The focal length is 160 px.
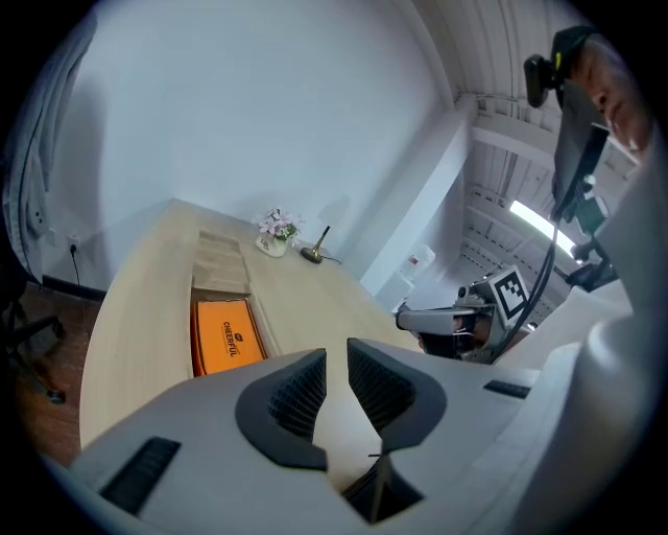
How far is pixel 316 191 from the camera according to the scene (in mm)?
923

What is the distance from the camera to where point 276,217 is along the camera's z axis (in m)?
0.522

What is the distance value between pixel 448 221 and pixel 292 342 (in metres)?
3.103

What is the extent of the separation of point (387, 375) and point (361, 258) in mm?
1336

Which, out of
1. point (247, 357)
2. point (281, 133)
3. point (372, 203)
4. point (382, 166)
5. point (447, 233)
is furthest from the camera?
point (447, 233)

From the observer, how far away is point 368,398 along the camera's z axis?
8.3cm

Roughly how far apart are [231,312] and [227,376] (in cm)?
18.0

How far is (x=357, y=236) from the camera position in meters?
1.395

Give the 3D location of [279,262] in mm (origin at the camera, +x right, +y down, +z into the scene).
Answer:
(-225, -11, 610)

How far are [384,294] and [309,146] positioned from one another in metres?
1.644

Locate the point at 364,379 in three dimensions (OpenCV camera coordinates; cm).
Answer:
(1.9, 7.4, 8.8)

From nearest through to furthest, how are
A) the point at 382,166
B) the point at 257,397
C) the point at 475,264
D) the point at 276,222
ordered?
the point at 257,397 < the point at 276,222 < the point at 382,166 < the point at 475,264

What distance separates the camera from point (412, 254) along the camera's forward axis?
1705 mm

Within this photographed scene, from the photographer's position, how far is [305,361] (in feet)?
0.279

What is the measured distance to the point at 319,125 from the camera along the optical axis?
687 millimetres

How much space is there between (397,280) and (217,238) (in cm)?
174.5

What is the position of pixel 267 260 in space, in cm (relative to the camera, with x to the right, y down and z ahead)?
(-25.6, -1.8, 56.9)

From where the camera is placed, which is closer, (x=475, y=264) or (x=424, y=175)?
(x=424, y=175)

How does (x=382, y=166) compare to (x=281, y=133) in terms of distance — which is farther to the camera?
(x=382, y=166)

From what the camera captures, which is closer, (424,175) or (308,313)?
(308,313)

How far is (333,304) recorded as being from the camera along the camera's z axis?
1.882 feet

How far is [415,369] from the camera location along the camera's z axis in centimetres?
6.2

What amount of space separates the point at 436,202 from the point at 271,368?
173.4 cm
